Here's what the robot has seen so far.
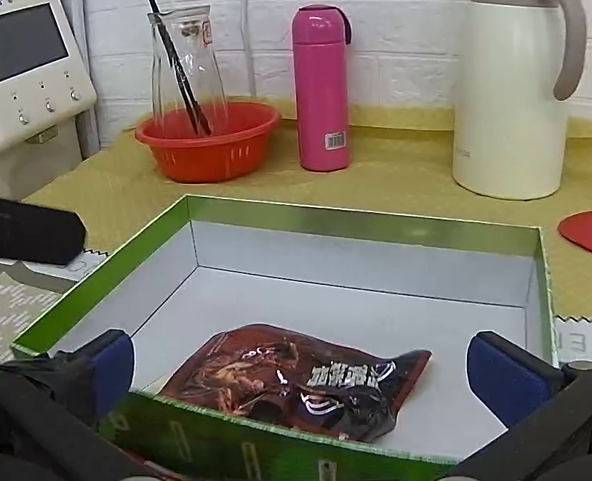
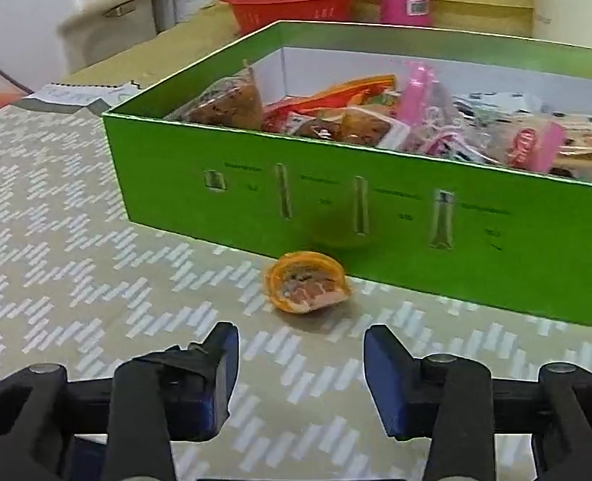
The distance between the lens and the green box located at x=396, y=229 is 230 mm.
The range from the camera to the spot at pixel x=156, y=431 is 72 mm.
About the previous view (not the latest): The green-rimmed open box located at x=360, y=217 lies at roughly 393 mm from the camera.
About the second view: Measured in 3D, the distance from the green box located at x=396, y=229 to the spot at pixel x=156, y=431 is 173 mm.
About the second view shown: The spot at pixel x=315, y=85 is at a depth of 441 mm.
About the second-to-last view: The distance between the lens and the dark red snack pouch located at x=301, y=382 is 305 mm.
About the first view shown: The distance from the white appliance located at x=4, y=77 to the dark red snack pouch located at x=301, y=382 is 622 mm.
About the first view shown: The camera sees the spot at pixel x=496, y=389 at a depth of 122 mm.
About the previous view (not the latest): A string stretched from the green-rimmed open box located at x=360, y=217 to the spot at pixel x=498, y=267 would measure 107 mm.
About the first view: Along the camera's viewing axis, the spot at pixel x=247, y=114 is 711 mm out.
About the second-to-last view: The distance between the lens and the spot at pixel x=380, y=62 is 669 mm.
